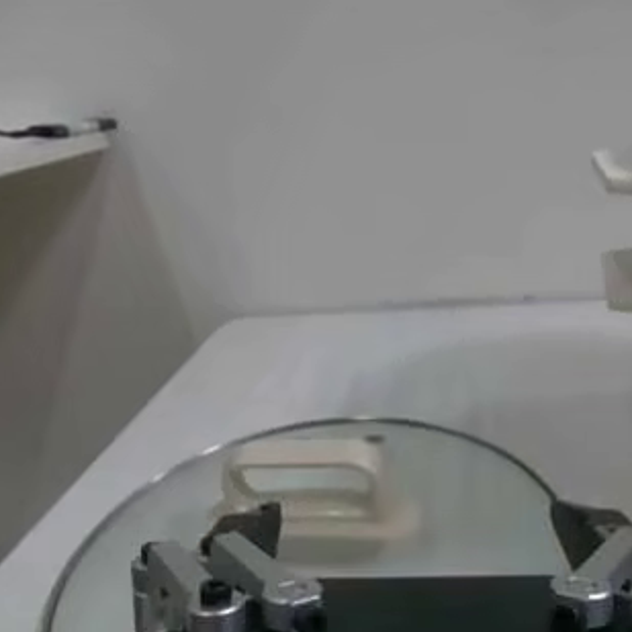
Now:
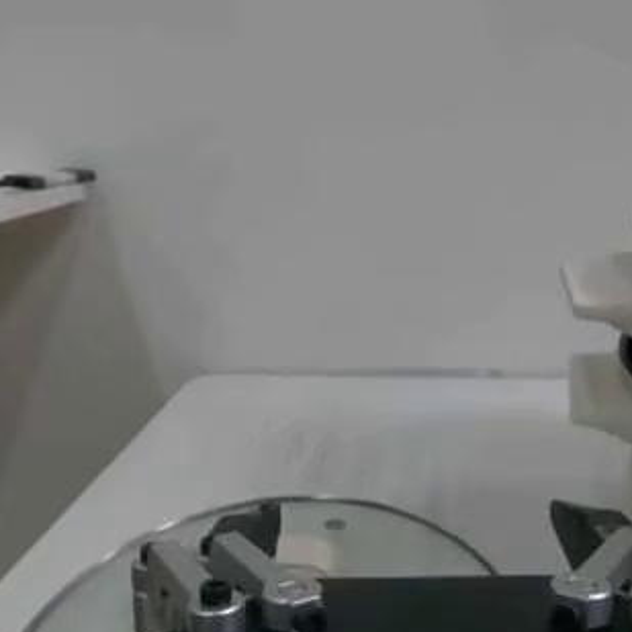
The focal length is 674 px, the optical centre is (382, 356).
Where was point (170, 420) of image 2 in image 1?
[206, 360]
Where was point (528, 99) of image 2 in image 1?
[550, 9]
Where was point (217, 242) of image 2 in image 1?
[242, 183]
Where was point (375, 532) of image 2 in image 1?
[414, 447]
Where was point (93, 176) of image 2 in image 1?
[114, 125]
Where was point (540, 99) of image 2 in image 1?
[563, 8]
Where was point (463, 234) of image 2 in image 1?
[488, 157]
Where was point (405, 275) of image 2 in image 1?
[432, 204]
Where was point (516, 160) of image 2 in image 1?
[540, 76]
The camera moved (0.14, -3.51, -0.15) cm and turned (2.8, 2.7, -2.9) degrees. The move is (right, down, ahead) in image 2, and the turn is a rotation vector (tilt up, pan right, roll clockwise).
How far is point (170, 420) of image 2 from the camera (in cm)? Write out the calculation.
Match in image 1: (206, 360)
Lens distortion: small
Corrected for the turn = (206, 360) rotated by (-2.8, -2.7, 2.9) degrees = (171, 383)
Disparity in y = 383 - 420 = -37 px
Pixels from centre = 383 - 356 = 27 px
Depth = (focal length · move down - pixels from centre · move ahead) / disparity = (674 · (-3.51) - 27 · (-0.15)) / (-37) = (-2365.74 - (-4.05)) / (-37) = -2361.69 / (-37) = 63.8 cm
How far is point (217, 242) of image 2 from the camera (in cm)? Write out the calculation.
Match in image 1: (242, 183)
Lens distortion: small
Corrected for the turn = (242, 183) rotated by (-2.8, -2.7, 2.9) degrees = (218, 208)
Disparity in y = 208 - 242 = -34 px
Pixels from centre = 208 - 356 = -148 px
Depth = (focal length · move down - pixels from centre · move ahead) / disparity = (674 · (-3.51) - (-148) · (-0.15)) / (-34) = (-2365.74 - 22.2) / (-34) = -2387.94 / (-34) = 70.2 cm
